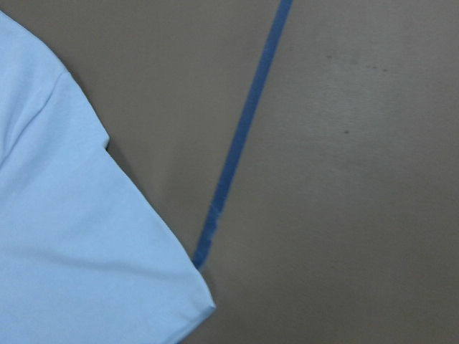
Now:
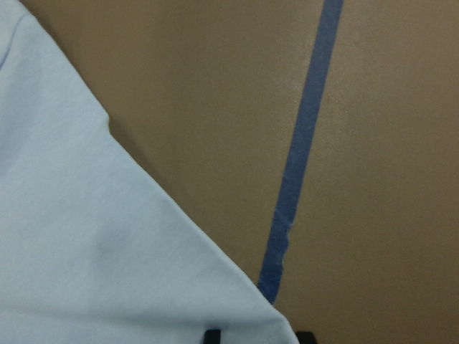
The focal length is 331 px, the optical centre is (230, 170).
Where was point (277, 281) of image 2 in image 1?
[207, 250]
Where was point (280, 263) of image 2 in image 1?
[209, 239]
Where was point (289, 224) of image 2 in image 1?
[218, 214]
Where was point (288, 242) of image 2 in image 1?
[217, 225]
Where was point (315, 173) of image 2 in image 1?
[239, 181]
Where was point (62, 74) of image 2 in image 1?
[83, 110]
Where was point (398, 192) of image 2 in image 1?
[292, 196]
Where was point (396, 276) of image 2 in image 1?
[284, 252]
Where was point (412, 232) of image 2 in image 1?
[299, 224]
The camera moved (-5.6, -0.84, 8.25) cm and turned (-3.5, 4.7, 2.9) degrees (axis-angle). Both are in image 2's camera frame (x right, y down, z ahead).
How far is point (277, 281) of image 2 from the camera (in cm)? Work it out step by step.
In image 1: (207, 250)
Lens distortion: small
Corrected for the turn = (207, 250) rotated by (3.5, -4.7, -2.9) degrees = (184, 231)
Shift in x = 184 − 277 = -93 px
Pixels from centre = 184 − 230 = -46 px
Depth = (focal length × move right − pixels from centre × move ahead) / shift = (331 × (-5.6) − (-46) × 8.25) / (-93) = (-1853.6 − (-379.5)) / (-93) = -1474.1 / (-93) = 15.9 cm
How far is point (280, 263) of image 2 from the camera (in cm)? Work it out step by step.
In image 1: (209, 239)
Lens distortion: small
Corrected for the turn = (209, 239) rotated by (3.5, -4.7, -2.9) degrees = (185, 220)
Shift in x = 185 − 280 = -95 px
Pixels from centre = 185 − 230 = -45 px
Depth = (focal length × move right − pixels from centre × move ahead) / shift = (331 × (-5.6) − (-45) × 8.25) / (-95) = (-1853.6 − (-371.25)) / (-95) = -1482.35 / (-95) = 15.6 cm
